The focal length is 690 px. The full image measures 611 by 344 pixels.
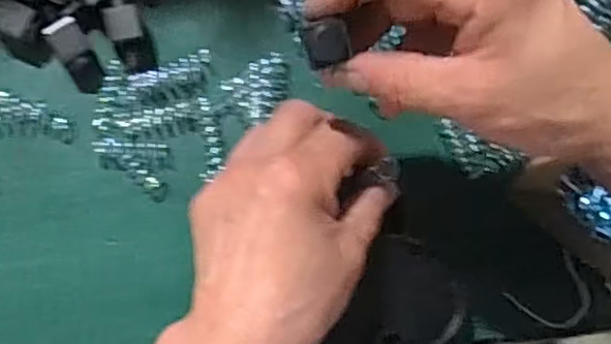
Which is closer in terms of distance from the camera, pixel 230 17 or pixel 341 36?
pixel 341 36

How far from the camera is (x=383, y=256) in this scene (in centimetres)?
35.4

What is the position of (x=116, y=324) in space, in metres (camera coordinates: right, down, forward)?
(-0.101, 0.082, 0.366)

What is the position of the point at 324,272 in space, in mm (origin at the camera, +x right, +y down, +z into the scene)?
(7, 40, 279)

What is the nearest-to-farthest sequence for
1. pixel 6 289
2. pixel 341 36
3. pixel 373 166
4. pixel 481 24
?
pixel 481 24 → pixel 341 36 → pixel 373 166 → pixel 6 289

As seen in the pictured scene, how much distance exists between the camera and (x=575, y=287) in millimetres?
395

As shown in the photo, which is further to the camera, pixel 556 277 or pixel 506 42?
pixel 556 277

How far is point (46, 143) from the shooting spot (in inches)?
14.35

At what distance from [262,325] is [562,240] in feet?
0.67

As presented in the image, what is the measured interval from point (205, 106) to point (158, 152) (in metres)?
0.04

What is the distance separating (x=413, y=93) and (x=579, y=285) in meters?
0.20

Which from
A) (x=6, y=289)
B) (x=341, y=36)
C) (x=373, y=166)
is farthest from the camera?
(x=6, y=289)

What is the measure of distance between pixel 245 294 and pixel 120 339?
12.3cm

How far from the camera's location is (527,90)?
9.57 inches

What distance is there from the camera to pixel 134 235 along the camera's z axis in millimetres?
371

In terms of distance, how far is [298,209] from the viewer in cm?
27.4

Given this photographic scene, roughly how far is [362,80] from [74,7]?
171 millimetres

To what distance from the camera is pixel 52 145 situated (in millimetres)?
365

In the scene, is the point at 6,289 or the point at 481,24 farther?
the point at 6,289

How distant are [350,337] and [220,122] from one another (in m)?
0.13

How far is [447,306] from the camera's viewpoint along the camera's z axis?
1.166ft

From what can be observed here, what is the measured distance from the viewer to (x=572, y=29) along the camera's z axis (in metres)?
0.24

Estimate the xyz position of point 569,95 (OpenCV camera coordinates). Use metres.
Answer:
(0.091, -0.026, 0.243)
